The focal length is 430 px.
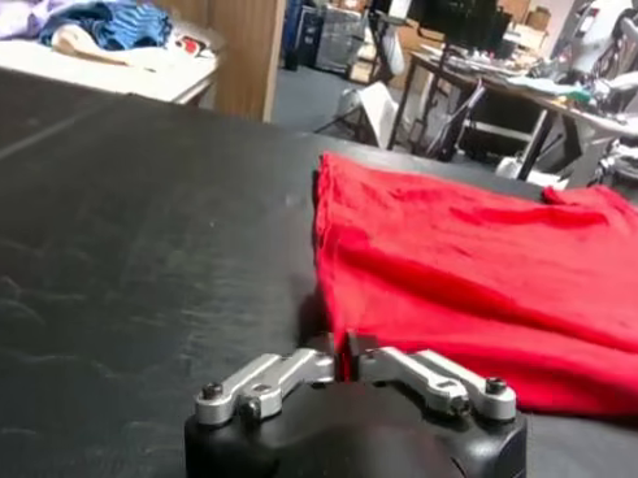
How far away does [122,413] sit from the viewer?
17.6cm

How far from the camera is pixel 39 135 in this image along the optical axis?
0.391 m

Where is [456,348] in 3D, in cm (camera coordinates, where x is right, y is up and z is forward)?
(8.3, -6.6, 25.5)

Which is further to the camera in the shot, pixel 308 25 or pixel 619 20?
pixel 308 25

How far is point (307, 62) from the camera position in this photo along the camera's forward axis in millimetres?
6043

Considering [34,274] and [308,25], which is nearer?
[34,274]

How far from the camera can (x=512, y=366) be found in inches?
9.47

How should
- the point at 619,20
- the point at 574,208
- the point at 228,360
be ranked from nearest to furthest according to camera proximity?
the point at 228,360 → the point at 574,208 → the point at 619,20

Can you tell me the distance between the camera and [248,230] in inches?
12.85

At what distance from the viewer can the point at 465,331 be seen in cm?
25.9

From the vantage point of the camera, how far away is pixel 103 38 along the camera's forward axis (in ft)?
2.297

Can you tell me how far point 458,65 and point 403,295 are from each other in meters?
2.520

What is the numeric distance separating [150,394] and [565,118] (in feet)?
10.574

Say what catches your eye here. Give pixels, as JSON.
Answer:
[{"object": "red T-shirt", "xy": [493, 286]}]

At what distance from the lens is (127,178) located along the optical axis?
14.01 inches

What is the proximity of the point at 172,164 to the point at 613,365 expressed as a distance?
0.373m

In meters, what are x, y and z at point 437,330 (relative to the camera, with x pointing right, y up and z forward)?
(0.076, -0.058, 0.271)

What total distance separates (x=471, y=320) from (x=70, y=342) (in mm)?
229
